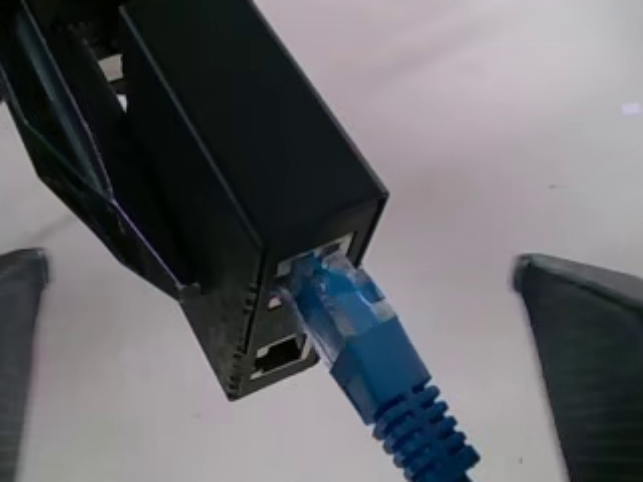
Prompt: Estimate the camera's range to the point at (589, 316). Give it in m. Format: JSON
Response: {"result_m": 0.088}

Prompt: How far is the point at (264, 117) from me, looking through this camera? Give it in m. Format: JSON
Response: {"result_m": 0.106}

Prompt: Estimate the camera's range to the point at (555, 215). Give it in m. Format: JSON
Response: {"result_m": 0.260}

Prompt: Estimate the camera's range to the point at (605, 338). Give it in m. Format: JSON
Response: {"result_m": 0.084}

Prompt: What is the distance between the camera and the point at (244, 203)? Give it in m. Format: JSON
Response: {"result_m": 0.099}

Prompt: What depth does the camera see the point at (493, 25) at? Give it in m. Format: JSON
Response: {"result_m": 0.315}

